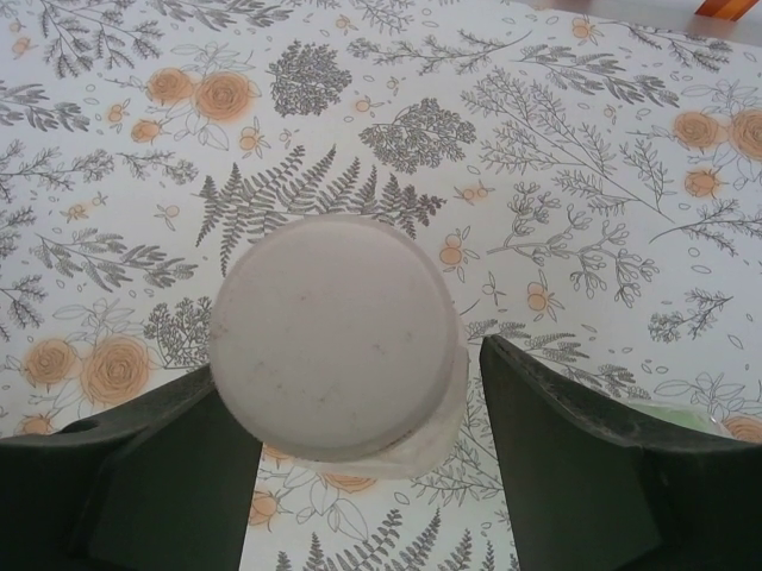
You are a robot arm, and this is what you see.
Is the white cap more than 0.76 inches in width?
Yes
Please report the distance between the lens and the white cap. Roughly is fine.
Depth: 3 inches.
